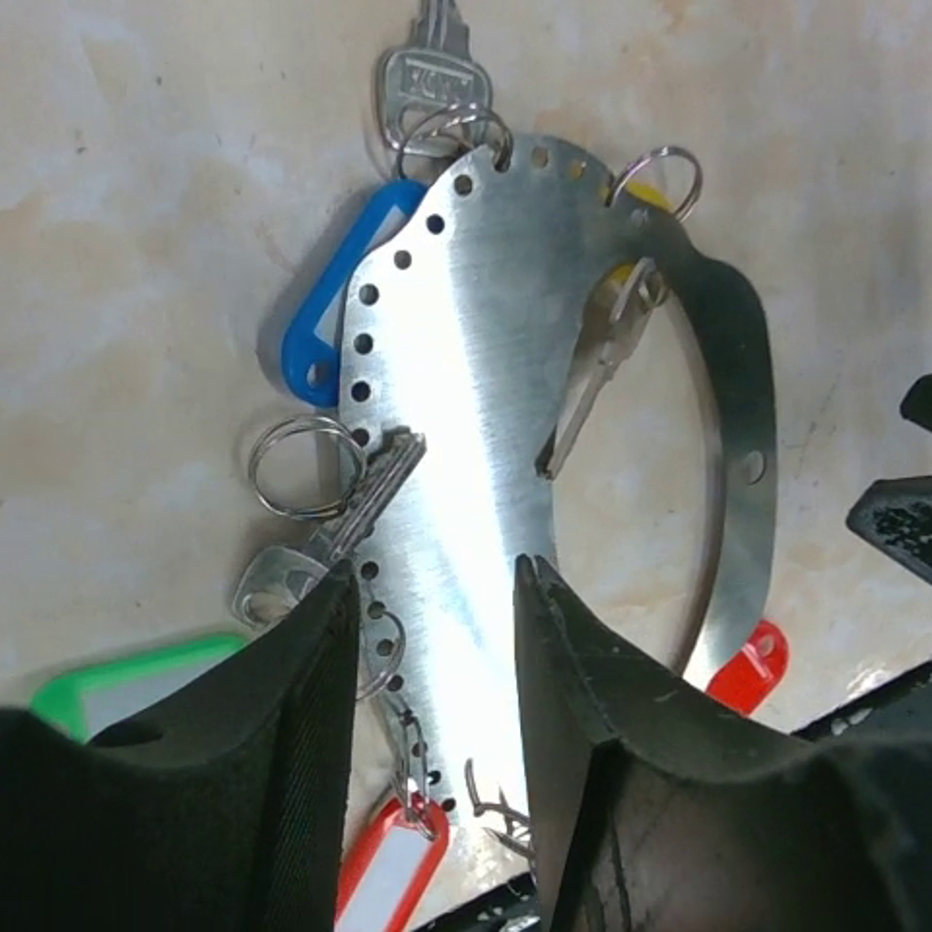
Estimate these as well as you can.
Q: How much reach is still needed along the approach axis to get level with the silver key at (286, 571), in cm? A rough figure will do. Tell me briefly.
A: Something like 1 cm.
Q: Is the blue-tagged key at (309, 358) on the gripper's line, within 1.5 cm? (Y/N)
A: N
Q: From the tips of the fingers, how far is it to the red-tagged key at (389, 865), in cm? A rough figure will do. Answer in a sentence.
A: I estimate 9 cm.
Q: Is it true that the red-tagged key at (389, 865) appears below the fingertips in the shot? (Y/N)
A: Y.
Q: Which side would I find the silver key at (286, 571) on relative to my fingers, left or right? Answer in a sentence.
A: For the silver key at (286, 571), it's left.
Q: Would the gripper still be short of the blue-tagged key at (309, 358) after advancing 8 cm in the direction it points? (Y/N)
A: N
